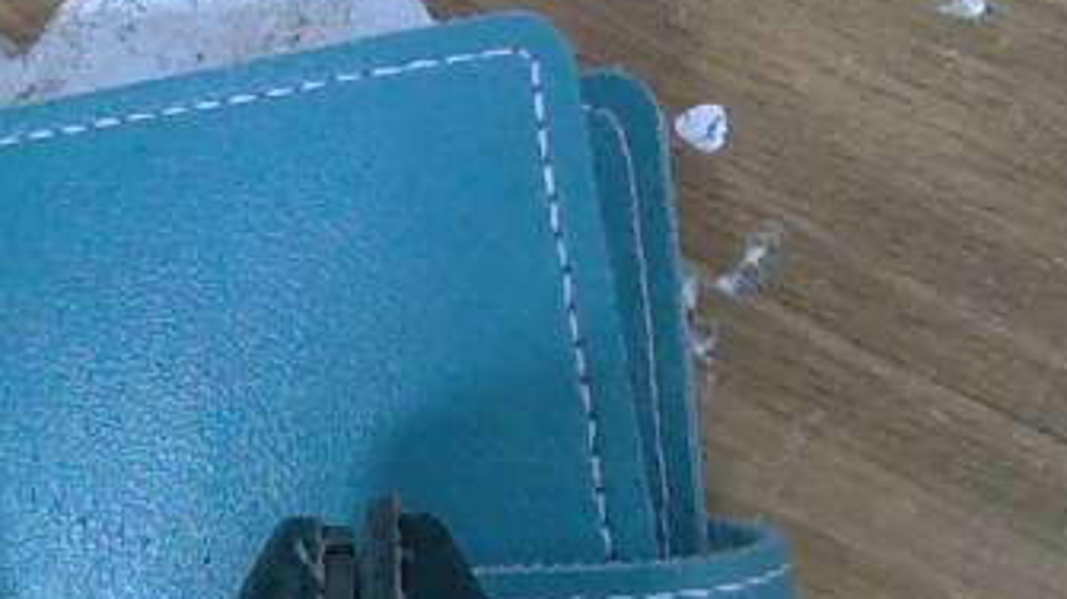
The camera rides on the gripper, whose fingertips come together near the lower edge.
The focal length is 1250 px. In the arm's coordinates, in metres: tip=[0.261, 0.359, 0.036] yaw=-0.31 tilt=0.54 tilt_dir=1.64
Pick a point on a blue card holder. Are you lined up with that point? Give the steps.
Blue card holder: at (224, 320)
Where the gripper would land: (417, 513)
Error right in the picture ≈ -0.012 m
Error up in the picture ≈ 0.020 m
Picture right, in the arm's axes = (cos(yaw), sin(yaw)) = (cos(-0.31), sin(-0.31)) = (0.952, -0.305)
Picture up, in the arm's axes = (-sin(yaw), cos(yaw)) = (0.305, 0.952)
Move = error right * picture right + error up * picture up = -0.012 * (0.952, -0.305) + 0.020 * (0.305, 0.952) = (-0.005, 0.023) m
New position = tip + move = (0.261, 0.359) + (-0.005, 0.023) = (0.256, 0.382) m
Distance to move = sqrt((-0.005)^2 + 0.023^2) = 0.024 m
Lined up (within 0.02 m)? 0.024 >= 0.02, so no
